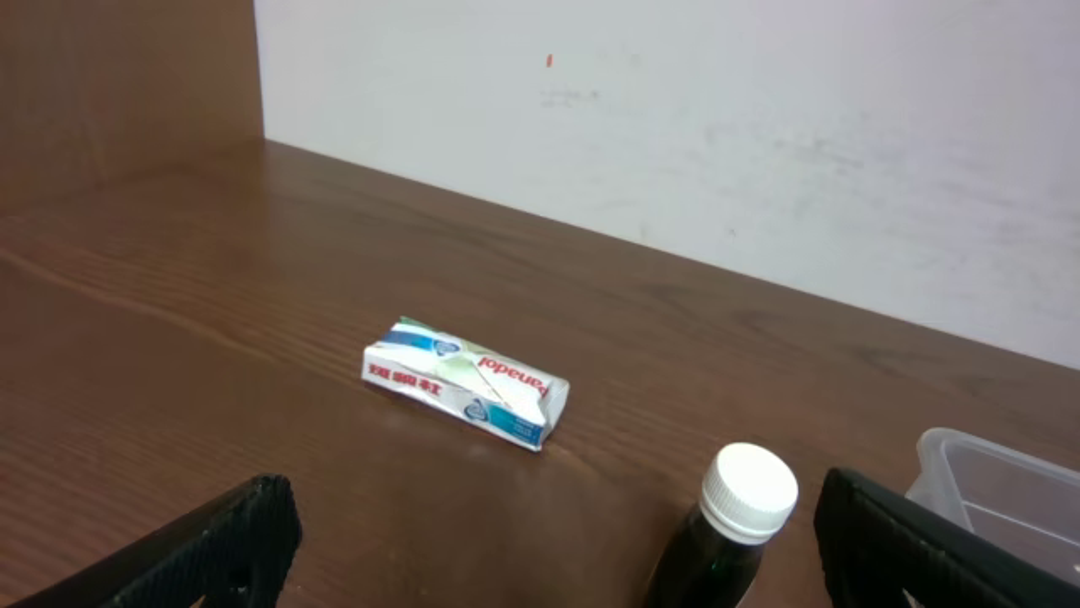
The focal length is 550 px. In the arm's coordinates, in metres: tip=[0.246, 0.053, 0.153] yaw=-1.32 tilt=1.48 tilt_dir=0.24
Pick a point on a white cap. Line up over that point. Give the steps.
White cap: at (751, 487)
Going straight down, the gripper lands: below the image
Gap right in the image ≈ 0.082 m
Gap up in the image ≈ 0.062 m
Image right, in the arm's axes = (cos(yaw), sin(yaw)) = (cos(-1.32), sin(-1.32)) = (0.248, -0.969)
Image up, in the arm's axes = (-sin(yaw), cos(yaw)) = (0.969, 0.248)
Move = gap right × image right + gap up × image up = 0.082 × (0.248, -0.969) + 0.062 × (0.969, 0.248) = (0.080, -0.064) m
Target = tip + move = (0.246, 0.053) + (0.080, -0.064) = (0.326, -0.011) m
Length of the move = √(0.080² + (-0.064)²) = 0.102 m
Lined up to begin with (within 0.02 m)? 0.102 ≥ 0.02, so no
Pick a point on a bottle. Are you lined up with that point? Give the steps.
Bottle: at (706, 566)
Going straight down, the gripper lands: below the image
Gap right in the image ≈ 0.076 m
Gap up in the image ≈ 0.054 m
Image right, in the arm's axes = (cos(yaw), sin(yaw)) = (cos(-1.32), sin(-1.32)) = (0.248, -0.969)
Image up, in the arm's axes = (-sin(yaw), cos(yaw)) = (0.969, 0.248)
Move = gap right × image right + gap up × image up = 0.076 × (0.248, -0.969) + 0.054 × (0.969, 0.248) = (0.071, -0.060) m
Target = tip + move = (0.246, 0.053) + (0.071, -0.060) = (0.317, -0.007) m
Length of the move = √(0.071² + (-0.060)²) = 0.093 m
Lined up (within 0.02 m)? 0.093 ≥ 0.02, so no
